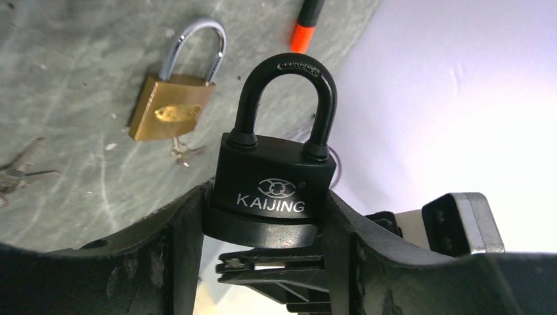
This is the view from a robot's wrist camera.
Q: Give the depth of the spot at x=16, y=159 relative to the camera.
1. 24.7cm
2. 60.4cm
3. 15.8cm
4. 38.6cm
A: 3
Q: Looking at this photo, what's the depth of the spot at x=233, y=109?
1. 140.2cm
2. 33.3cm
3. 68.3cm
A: 2
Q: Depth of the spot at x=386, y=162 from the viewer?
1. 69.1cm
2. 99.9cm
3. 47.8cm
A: 1
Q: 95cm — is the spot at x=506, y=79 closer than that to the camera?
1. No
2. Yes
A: 2
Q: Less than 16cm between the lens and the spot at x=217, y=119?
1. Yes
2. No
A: 2
